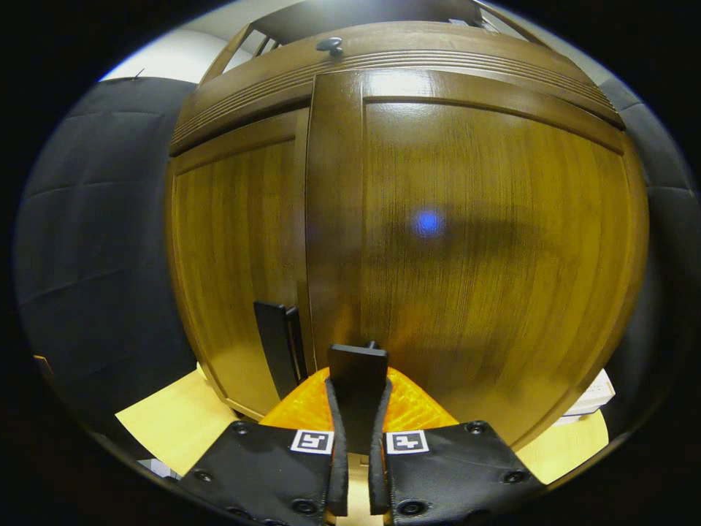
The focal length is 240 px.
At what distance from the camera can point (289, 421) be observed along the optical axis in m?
0.07

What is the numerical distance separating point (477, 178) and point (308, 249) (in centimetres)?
9.9

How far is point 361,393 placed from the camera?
0.10 meters

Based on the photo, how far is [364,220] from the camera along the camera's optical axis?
0.380ft

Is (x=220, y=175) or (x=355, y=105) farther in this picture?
(x=220, y=175)

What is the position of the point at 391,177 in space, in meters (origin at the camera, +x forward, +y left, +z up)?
(0.107, -0.020, 0.048)

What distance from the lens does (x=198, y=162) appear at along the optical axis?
15.5 centimetres

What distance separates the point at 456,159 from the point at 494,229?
0.04m

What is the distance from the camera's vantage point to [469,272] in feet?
0.35

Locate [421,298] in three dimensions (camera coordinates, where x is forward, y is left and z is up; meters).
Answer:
(0.118, -0.037, -0.021)

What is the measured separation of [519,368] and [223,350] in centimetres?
26.9

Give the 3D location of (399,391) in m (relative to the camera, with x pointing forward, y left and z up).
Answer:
(0.097, -0.023, -0.071)

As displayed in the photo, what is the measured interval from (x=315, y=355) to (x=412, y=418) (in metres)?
0.09

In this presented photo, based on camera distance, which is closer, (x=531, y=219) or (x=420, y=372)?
(x=531, y=219)

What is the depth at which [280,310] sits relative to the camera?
0.445 ft

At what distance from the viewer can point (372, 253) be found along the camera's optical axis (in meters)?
0.12

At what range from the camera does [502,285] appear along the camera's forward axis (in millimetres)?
102

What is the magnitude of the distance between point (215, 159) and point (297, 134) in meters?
0.08

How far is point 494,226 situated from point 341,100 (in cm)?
11.3

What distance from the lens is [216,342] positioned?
0.21 metres

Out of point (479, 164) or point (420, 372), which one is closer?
point (479, 164)
